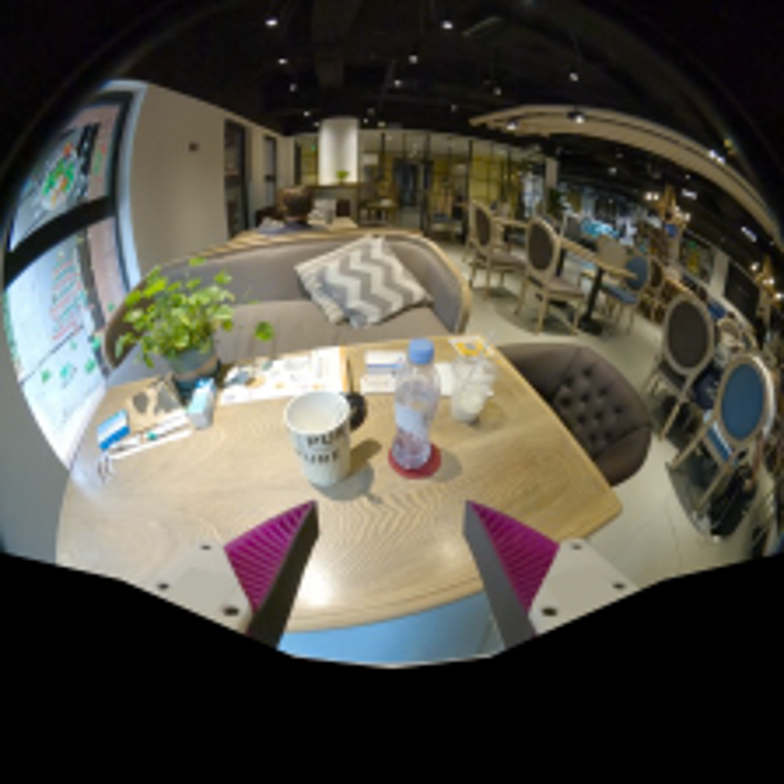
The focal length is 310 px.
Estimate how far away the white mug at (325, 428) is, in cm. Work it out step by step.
True size ≈ 13.9 cm
Edges: (325, 393), (325, 484)
Apparent size = 484 − 393 = 91 px
Depth = focal length × true size ÷ apparent size = 310 × 13.9 ÷ 91 = 47.4 cm
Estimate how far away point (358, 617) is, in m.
0.302
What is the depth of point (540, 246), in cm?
205.2
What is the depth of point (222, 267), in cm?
132.9
